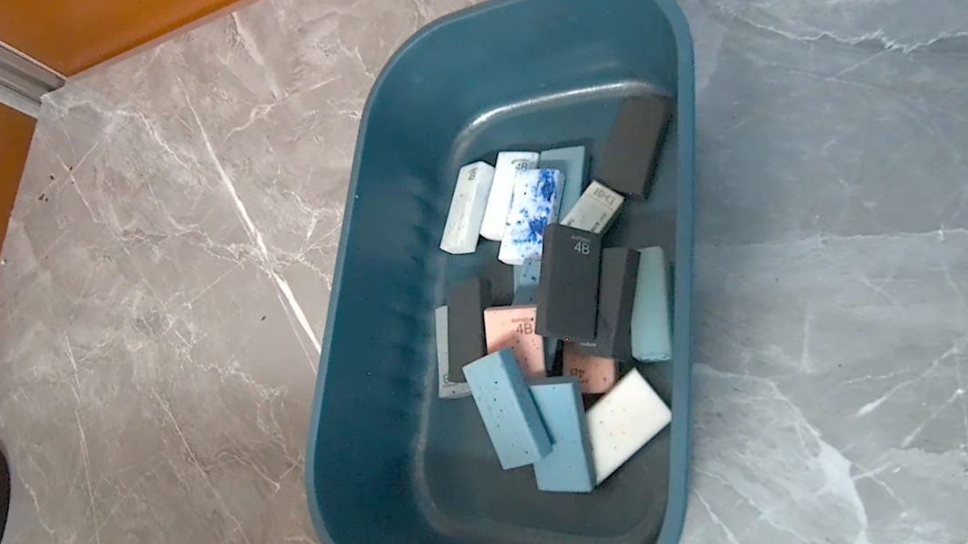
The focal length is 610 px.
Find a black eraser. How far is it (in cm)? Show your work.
Pixel: (639, 129)
Opposite edges: (618, 191), (648, 96)
Size in pixels = √((648 - 618)² + (191 - 96)²) = 100 px
True size ≈ 4.7 cm
Distance from the camera = focal length · true size / size in pixels = 610 · 4.7 / 100 = 28.7 cm
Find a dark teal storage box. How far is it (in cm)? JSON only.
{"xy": [447, 530], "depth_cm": 29.2}
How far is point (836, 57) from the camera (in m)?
0.269
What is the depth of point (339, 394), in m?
0.278
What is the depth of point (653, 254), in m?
0.260
